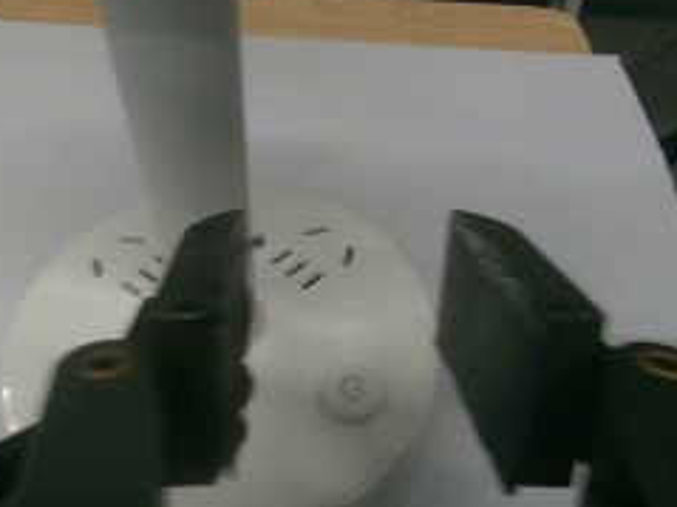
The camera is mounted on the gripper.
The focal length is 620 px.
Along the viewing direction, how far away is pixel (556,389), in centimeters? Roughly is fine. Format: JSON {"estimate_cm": 8}
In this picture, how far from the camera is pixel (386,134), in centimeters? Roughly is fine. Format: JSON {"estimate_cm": 27}
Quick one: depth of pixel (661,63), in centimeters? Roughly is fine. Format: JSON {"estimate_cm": 153}
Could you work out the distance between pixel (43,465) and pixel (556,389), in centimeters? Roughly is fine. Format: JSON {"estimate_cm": 6}
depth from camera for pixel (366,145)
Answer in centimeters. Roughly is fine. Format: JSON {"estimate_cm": 27}
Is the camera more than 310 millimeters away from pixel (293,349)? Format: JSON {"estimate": false}
